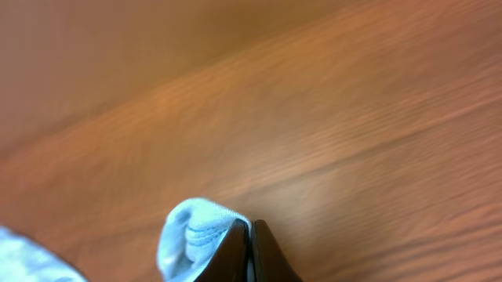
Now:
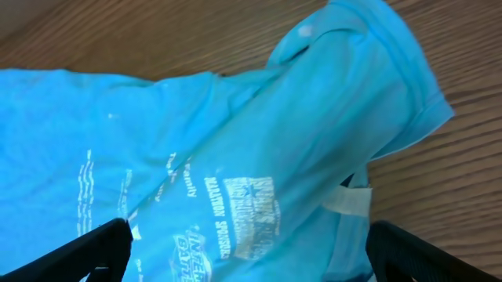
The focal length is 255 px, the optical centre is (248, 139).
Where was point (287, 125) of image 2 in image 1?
out of view
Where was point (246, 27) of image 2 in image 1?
[203, 167]
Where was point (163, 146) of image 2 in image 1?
out of view
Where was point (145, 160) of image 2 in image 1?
out of view
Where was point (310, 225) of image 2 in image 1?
out of view
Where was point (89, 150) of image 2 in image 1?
out of view
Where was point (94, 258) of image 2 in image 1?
on the gripper
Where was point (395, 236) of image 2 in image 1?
on the gripper
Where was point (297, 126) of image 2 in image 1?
out of view
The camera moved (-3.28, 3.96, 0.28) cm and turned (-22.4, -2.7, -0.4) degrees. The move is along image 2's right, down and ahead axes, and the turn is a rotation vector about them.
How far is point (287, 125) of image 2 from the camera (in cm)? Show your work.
Same point in image 1: out of view, so can't triangulate
Depth by eye ~ 21.5 cm
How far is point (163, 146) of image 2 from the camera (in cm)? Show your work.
Same point in image 1: out of view, so can't triangulate
Depth by eye ~ 28.6 cm
